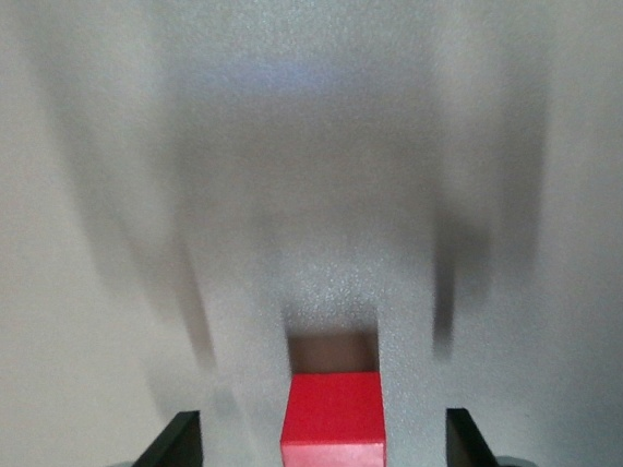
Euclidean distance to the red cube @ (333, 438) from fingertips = 29 millimetres
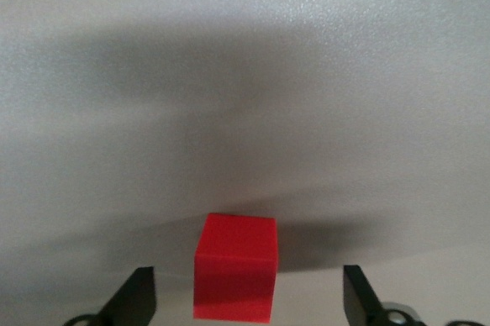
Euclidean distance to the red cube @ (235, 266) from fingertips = 28 millimetres
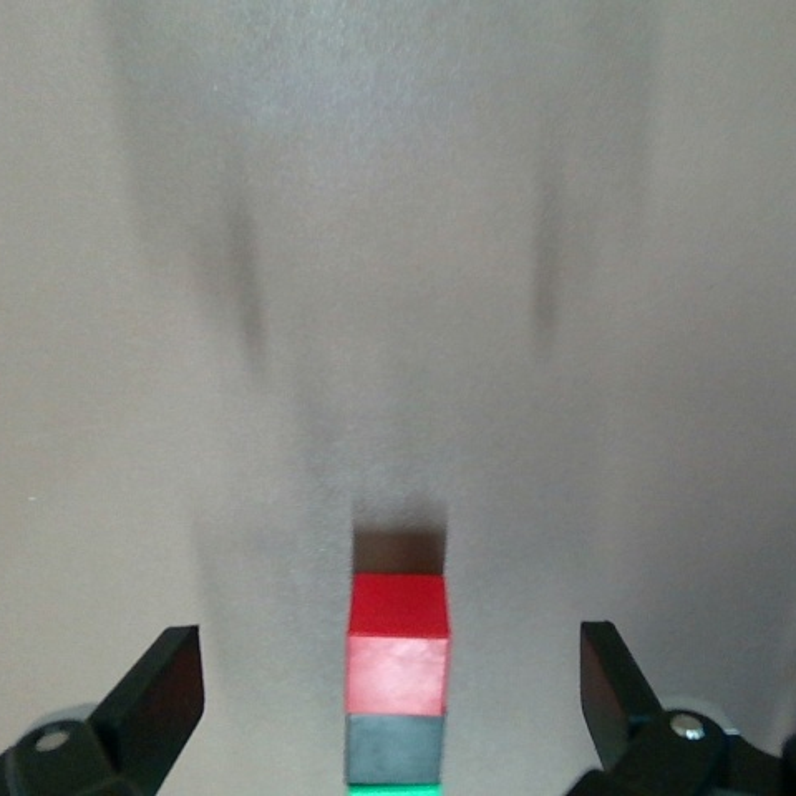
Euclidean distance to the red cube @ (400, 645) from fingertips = 51 millimetres
